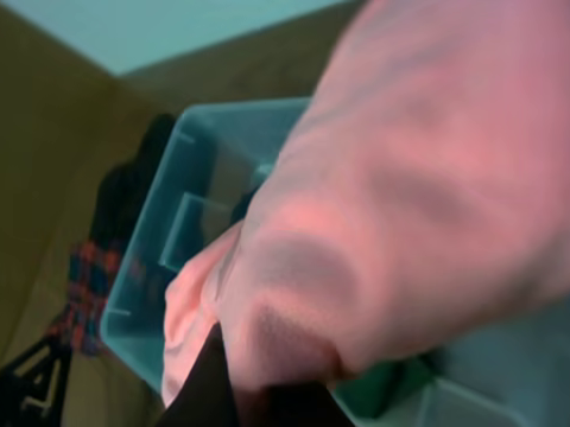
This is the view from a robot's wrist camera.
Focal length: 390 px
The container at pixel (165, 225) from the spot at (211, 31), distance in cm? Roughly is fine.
Roughly 43 cm.

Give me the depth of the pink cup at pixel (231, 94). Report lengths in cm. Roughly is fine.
I can't find the pink cup in this picture.

